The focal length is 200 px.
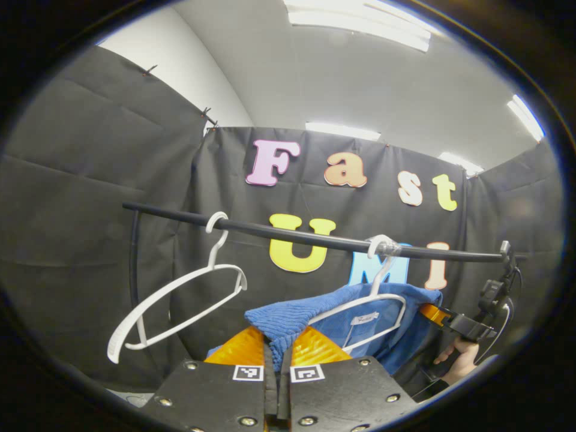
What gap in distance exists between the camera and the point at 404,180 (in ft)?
3.33

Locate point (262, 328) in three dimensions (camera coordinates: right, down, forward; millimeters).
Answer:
(-16, 86, 107)

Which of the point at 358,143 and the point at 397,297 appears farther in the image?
the point at 358,143

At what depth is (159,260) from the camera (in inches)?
31.05

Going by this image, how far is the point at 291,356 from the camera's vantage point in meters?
0.08

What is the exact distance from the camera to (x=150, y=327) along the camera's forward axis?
61.2 cm

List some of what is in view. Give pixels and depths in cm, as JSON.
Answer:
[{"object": "blue ribbed knit garment", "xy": [366, 324], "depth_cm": 25.8}, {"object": "black horizontal rail", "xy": [312, 237], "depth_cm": 26.9}]

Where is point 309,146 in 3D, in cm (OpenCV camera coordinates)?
(14.1, -48.9, 111.6)

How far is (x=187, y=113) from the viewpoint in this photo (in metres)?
1.01

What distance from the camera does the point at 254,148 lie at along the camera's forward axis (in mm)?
1121

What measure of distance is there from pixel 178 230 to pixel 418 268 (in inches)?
52.57

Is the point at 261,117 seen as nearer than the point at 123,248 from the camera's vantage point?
No

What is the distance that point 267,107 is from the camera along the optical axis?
2.70 m

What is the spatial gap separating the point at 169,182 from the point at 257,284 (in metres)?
0.78

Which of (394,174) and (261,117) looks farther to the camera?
(261,117)

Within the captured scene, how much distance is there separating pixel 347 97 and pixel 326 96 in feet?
0.98

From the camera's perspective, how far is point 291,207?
1.02 meters

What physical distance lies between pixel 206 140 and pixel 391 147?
125.5 centimetres
